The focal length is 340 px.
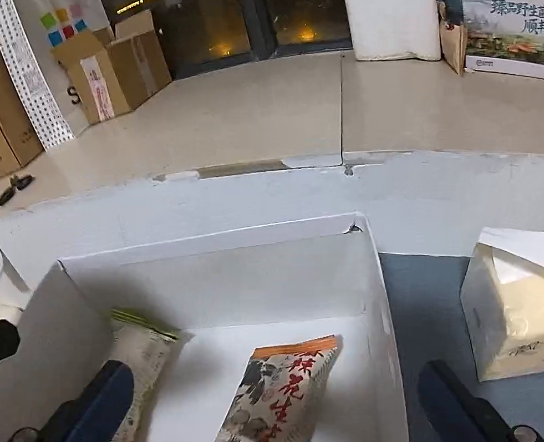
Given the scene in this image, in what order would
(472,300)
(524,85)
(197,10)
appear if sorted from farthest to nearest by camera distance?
1. (197,10)
2. (524,85)
3. (472,300)

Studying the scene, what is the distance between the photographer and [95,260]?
274mm

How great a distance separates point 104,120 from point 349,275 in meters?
0.636

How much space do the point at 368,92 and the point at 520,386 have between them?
0.377 m

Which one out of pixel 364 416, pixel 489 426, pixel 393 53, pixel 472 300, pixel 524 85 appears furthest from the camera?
pixel 393 53

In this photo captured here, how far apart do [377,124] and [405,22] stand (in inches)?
12.49

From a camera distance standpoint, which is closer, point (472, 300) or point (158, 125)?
point (472, 300)

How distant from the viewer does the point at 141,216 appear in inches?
14.75

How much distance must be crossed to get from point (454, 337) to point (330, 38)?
2.285ft

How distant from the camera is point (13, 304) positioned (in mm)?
628

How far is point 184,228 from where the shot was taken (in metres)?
0.374

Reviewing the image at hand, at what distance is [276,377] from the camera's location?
0.223m

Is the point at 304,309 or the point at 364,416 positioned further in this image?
the point at 304,309

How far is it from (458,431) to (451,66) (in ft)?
1.899

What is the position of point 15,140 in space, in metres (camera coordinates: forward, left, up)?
(0.576, 0.552, 0.198)

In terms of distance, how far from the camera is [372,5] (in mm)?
482

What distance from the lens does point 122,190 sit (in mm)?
356

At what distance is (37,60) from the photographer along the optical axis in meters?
0.512

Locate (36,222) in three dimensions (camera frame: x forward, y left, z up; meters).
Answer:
(0.420, 0.347, 0.009)

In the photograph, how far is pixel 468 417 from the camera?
0.065 metres

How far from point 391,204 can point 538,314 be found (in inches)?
6.62

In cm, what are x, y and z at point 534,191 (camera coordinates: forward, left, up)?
(25.6, -25.1, 3.8)

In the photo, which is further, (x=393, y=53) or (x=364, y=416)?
(x=393, y=53)
